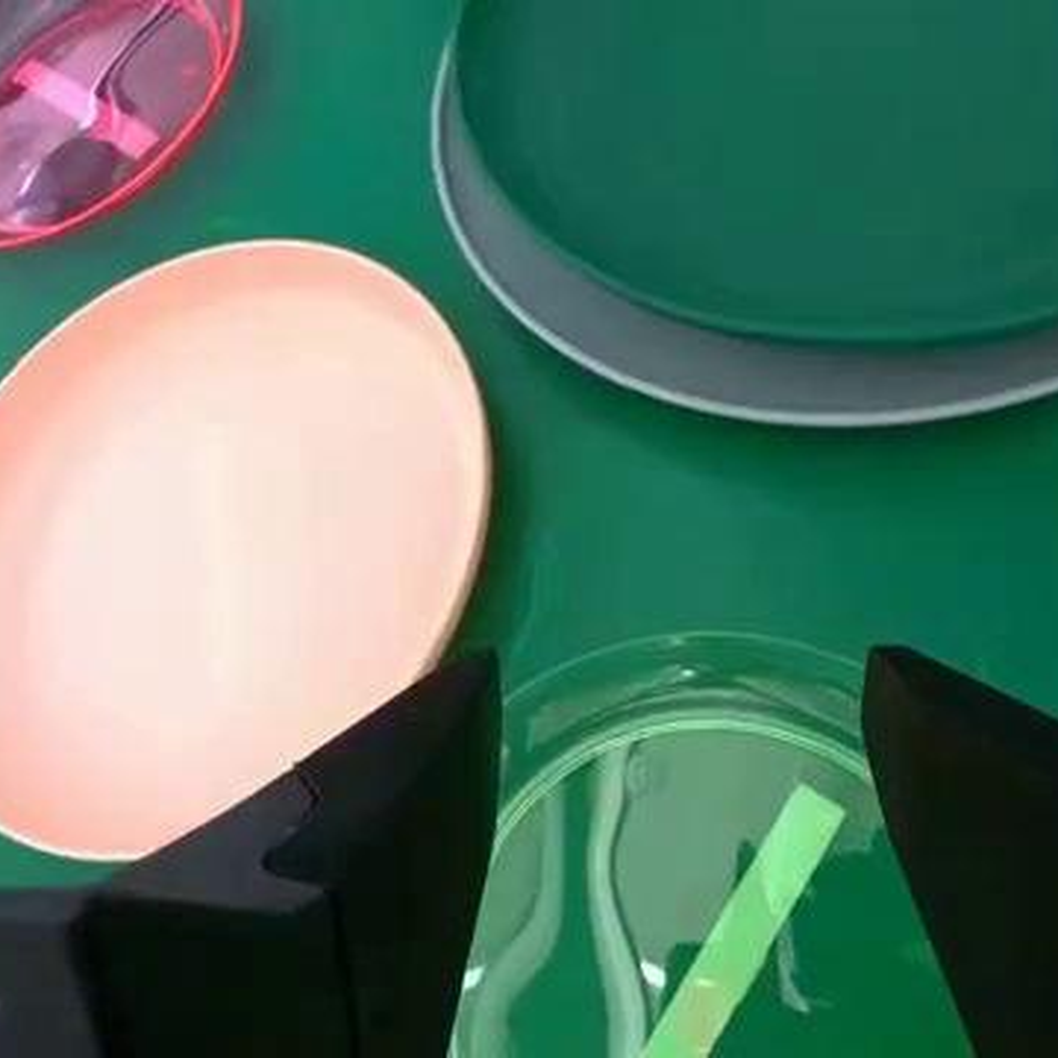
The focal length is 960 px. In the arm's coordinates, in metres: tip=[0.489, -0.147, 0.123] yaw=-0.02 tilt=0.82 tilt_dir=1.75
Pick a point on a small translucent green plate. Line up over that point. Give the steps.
Small translucent green plate: pixel (668, 853)
Where the gripper would land: (745, 847)
Offset right in the image: about -0.017 m
Offset up in the image: about -0.001 m
Image right, in the arm's axes = (cos(yaw), sin(yaw)) = (cos(-0.02), sin(-0.02)) = (1.000, -0.020)
Image up, in the arm's axes = (-sin(yaw), cos(yaw)) = (0.020, 1.000)
Move = offset right * image right + offset up * image up = -0.017 * (1.000, -0.020) + (-0.001) * (0.020, 1.000) = (-0.017, -0.001) m
Target = tip + move = (0.489, -0.147) + (-0.017, -0.001) = (0.472, -0.148) m
Distance to move = sqrt((-0.017)^2 + (-0.001)^2) = 0.017 m
Lined up before the move (within 0.02 m)? 0.017 < 0.02, so yes
